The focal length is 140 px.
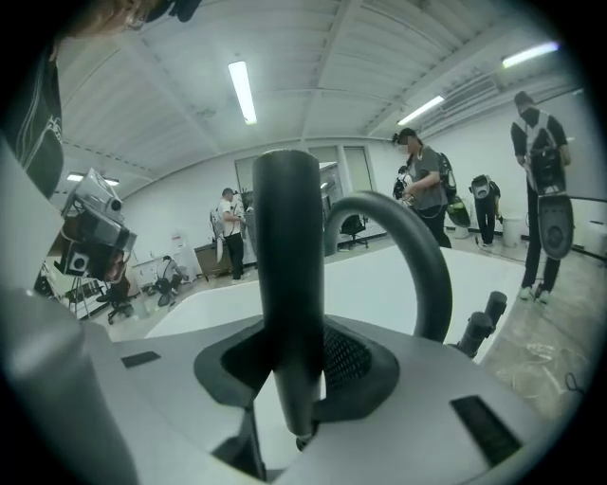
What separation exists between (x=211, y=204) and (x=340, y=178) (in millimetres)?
3069

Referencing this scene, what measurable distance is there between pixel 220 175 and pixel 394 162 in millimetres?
4369

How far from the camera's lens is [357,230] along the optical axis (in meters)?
2.867

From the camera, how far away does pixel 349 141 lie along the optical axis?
9.862ft

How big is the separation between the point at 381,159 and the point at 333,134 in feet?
4.740

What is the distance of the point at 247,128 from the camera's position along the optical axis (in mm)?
2054

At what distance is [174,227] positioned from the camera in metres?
2.605

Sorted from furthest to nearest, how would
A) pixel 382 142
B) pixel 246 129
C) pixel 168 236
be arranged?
pixel 382 142 > pixel 168 236 > pixel 246 129

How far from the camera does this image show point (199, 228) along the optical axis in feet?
9.053

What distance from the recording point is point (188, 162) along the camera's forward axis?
7.670 feet

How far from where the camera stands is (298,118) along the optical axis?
213.0 cm

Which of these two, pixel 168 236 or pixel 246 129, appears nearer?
pixel 246 129

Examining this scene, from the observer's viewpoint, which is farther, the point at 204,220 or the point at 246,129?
the point at 204,220

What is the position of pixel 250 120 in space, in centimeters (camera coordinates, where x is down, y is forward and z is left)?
(-177.7, 160.5, 72.8)

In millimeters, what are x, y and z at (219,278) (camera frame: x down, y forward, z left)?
(686, 2647, 1674)

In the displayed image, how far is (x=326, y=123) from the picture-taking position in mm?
2418

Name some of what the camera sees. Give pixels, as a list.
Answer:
- spout [421,255]

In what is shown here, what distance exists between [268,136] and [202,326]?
323.3 cm
